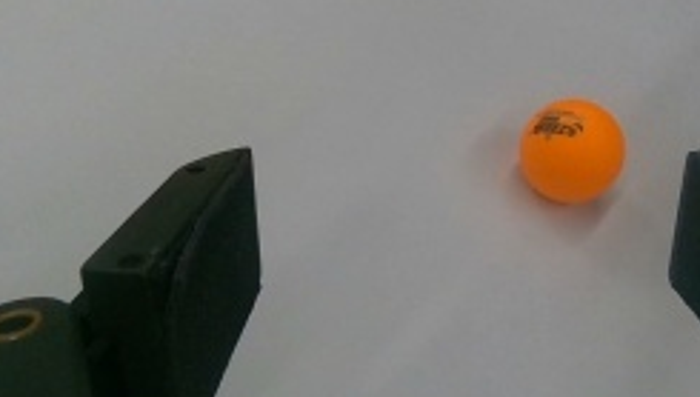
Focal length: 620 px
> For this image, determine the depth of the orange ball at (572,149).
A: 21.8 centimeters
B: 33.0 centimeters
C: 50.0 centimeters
A
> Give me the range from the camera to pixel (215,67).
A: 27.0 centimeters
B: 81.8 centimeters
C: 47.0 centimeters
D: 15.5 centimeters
A
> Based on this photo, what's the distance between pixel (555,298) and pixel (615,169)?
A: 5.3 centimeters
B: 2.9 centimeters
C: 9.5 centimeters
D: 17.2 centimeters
A
